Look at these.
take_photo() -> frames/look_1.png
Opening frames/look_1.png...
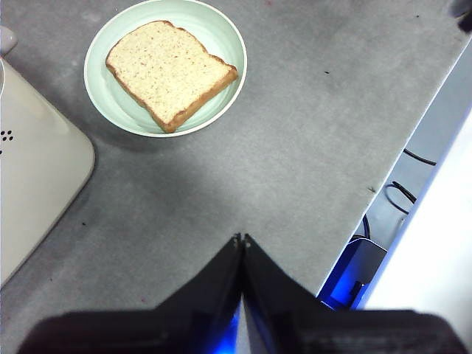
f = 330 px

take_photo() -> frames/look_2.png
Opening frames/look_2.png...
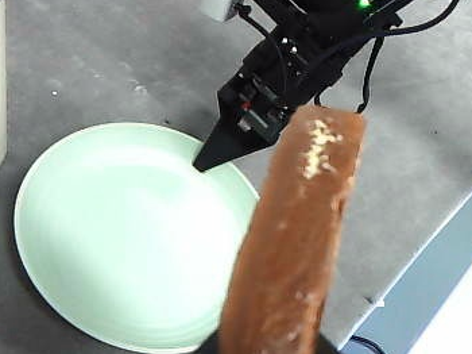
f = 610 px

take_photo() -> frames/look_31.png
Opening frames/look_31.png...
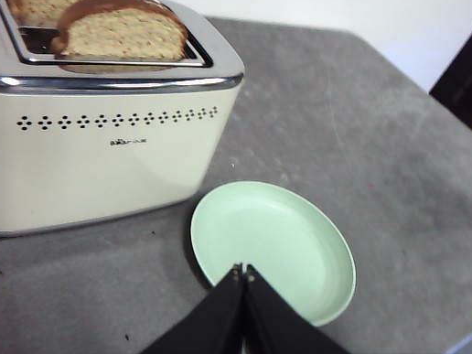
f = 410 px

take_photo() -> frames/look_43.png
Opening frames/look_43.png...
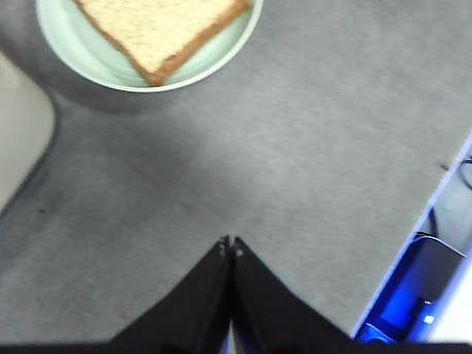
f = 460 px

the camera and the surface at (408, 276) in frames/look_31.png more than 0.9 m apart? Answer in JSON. {"answer": false}
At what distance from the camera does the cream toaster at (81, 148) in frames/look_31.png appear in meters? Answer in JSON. {"answer_m": 0.346}
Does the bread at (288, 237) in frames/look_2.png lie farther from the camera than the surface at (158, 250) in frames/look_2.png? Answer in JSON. {"answer": false}
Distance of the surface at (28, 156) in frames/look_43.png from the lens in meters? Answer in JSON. {"answer_m": 0.367}
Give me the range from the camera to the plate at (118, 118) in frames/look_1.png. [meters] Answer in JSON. {"answer_m": 0.394}
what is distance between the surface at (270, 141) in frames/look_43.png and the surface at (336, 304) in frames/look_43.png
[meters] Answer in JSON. {"answer_m": 0.138}
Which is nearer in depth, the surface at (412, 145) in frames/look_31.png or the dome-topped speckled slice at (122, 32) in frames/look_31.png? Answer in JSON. {"answer": "dome-topped speckled slice at (122, 32) in frames/look_31.png"}
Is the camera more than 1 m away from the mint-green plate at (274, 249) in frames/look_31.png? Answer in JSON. {"answer": false}
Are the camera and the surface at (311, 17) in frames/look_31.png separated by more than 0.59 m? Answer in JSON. {"answer": true}
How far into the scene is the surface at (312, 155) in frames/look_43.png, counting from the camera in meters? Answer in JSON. {"answer_m": 0.385}
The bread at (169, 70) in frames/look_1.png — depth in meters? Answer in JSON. {"answer_m": 0.408}
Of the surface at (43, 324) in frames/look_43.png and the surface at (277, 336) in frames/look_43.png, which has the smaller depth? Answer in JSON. {"answer": "surface at (277, 336) in frames/look_43.png"}
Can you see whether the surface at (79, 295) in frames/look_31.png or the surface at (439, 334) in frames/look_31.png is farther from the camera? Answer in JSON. {"answer": "surface at (439, 334) in frames/look_31.png"}
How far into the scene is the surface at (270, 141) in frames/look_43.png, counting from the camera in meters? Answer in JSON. {"answer_m": 0.389}
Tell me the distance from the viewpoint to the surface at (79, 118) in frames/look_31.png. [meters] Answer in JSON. {"answer_m": 0.323}
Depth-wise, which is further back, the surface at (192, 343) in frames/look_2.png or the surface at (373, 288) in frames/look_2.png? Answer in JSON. {"answer": "surface at (373, 288) in frames/look_2.png"}
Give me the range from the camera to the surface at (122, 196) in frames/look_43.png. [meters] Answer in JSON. {"answer_m": 0.386}
